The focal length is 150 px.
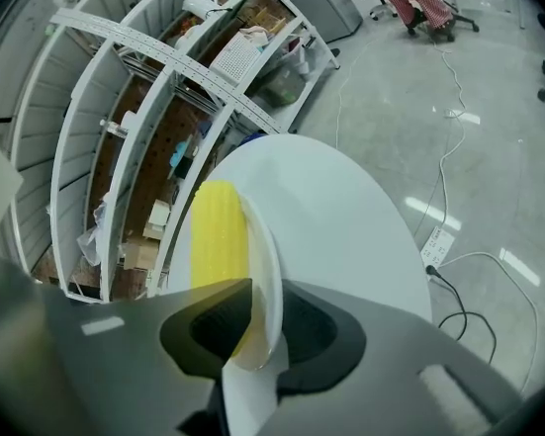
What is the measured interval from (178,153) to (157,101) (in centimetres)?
35.3

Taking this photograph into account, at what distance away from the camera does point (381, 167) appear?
0.617m

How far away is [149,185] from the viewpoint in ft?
3.769

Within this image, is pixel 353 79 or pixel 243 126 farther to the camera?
pixel 243 126

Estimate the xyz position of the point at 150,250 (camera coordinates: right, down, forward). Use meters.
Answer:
(-0.890, 0.254, 0.906)

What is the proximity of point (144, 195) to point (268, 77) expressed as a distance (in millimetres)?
1510

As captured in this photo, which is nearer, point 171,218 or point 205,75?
point 205,75

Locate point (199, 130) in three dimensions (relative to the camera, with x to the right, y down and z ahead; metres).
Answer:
(-0.478, -0.573, 0.820)

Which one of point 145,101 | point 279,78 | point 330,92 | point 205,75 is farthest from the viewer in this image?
point 330,92

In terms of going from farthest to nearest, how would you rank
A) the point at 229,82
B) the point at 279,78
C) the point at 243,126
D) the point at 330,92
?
the point at 243,126 → the point at 330,92 → the point at 279,78 → the point at 229,82

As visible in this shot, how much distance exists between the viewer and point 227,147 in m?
1.295

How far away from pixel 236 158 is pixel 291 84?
3.584 feet

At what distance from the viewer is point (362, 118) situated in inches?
28.53

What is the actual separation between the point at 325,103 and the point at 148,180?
1.693 meters

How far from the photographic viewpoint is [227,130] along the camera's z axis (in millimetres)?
1266

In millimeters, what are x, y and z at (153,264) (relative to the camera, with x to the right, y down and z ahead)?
(-926, 381, 965)

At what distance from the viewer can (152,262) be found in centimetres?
95.3

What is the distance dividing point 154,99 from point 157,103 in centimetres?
18.3

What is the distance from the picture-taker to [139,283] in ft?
5.004

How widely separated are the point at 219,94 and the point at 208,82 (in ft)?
0.301

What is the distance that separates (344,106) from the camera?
2.731ft

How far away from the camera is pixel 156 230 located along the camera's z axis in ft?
2.943

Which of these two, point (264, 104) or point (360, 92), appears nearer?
point (360, 92)
